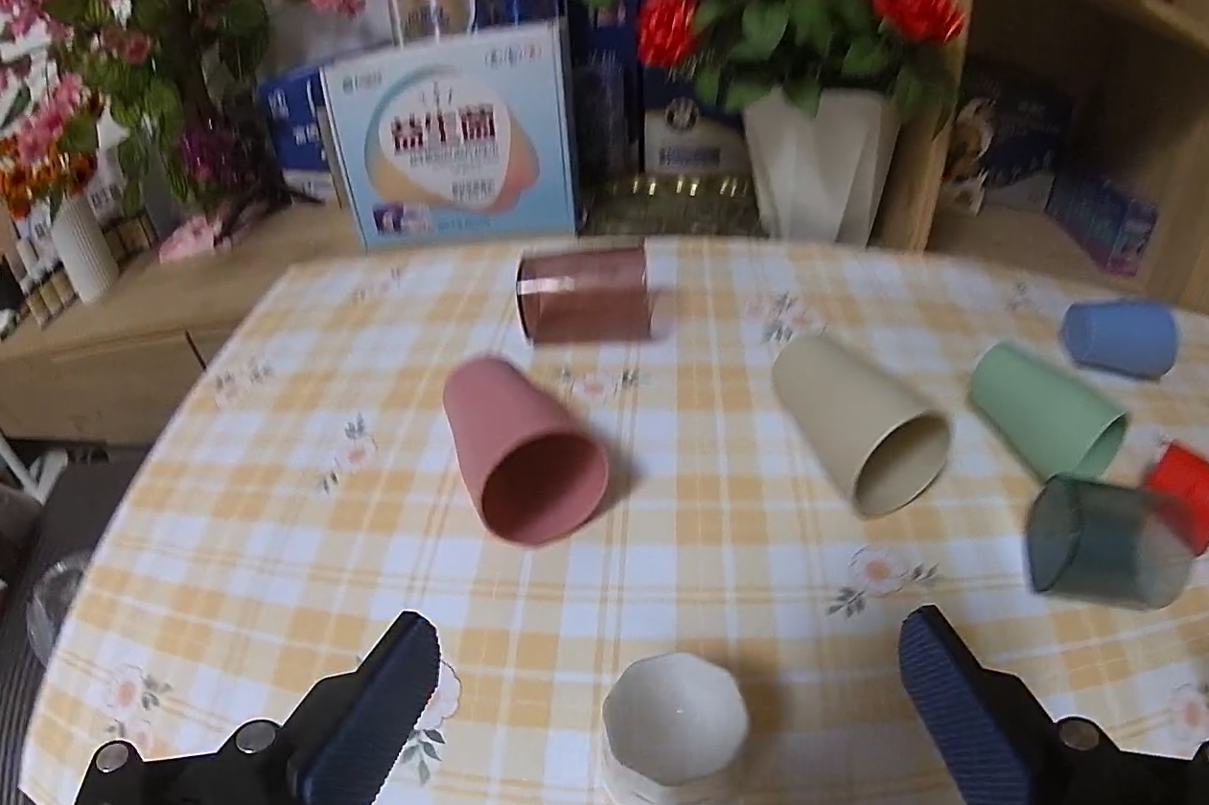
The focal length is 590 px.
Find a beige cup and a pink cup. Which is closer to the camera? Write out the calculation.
Beige cup: pixel (873, 434), depth ≈ 28.1 cm
Pink cup: pixel (533, 469), depth ≈ 33.3 cm
Compare the depths: 28.1 < 33.3
Answer: beige cup
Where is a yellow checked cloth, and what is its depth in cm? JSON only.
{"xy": [298, 507], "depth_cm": 32.3}
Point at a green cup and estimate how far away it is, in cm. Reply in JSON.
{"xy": [1050, 417], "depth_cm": 30.8}
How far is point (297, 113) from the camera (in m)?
0.658
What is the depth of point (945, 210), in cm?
70.0
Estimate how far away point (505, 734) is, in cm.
23.7
